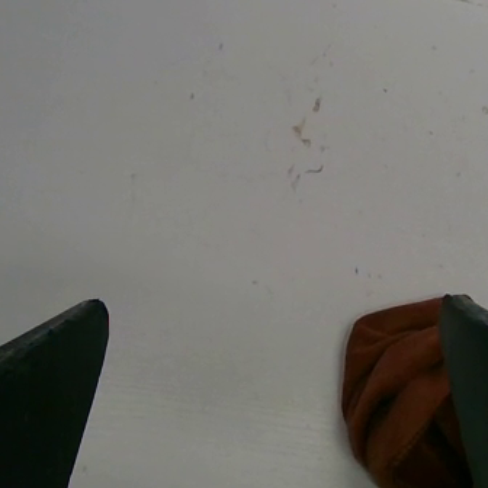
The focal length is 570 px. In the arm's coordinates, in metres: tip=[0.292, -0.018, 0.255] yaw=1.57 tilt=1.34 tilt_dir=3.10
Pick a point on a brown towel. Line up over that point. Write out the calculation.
Brown towel: at (398, 408)
Going straight down, the gripper lands at: (222, 430)
Error right in the image ≈ 0.103 m
Error up in the image ≈ 0.008 m
Image right, in the arm's axes = (cos(yaw), sin(yaw)) = (cos(1.57), sin(1.57)) = (0.001, 1.000)
Image up, in the arm's axes = (-sin(yaw), cos(yaw)) = (-1.000, 0.001)
Move = error right × image right + error up × image up = 0.103 × (0.001, 1.000) + 0.008 × (-1.000, 0.001) = (-0.008, 0.103) m
Target = tip + move = (0.292, -0.018) + (-0.008, 0.103) = (0.284, 0.085) m
Distance to move = √((-0.008)² + 0.103²) = 0.103 m
Lined up before moving (within 0.02 m)? 0.103 ≥ 0.02, so no
